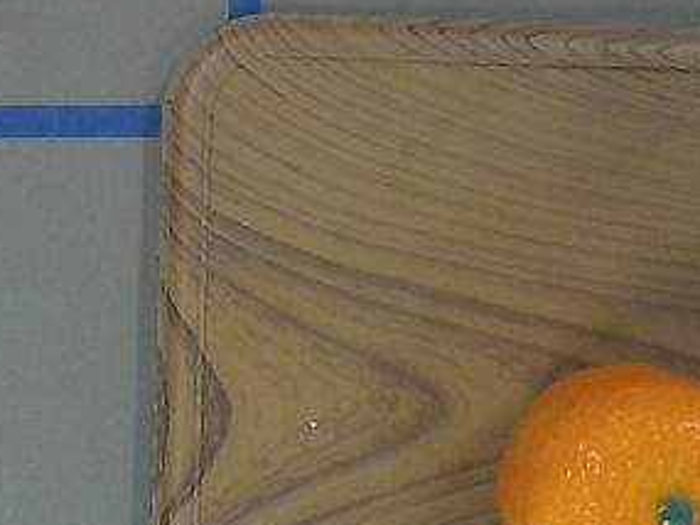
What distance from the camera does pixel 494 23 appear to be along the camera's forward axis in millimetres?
350

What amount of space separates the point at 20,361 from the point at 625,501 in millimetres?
176

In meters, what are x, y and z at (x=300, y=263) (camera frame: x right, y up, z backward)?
(-0.015, 0.000, -0.340)

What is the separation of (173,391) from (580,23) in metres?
0.166

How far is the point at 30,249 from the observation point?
13.31 inches

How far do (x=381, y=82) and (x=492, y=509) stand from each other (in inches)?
5.17

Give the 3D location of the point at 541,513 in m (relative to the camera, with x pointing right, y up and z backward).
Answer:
(0.049, -0.065, -0.303)

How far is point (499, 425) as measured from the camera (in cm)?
34.7

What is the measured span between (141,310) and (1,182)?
5.7 centimetres

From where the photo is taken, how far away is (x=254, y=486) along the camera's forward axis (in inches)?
13.36

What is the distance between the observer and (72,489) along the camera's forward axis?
34.0 centimetres

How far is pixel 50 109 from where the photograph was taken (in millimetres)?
339

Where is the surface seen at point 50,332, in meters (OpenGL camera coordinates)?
(-0.090, -0.021, -0.339)

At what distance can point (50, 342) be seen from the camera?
33.9 centimetres

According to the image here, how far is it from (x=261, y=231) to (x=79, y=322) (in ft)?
0.202

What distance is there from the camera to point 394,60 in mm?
340

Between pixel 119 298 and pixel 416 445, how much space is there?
0.326 feet

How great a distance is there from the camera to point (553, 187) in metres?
0.347
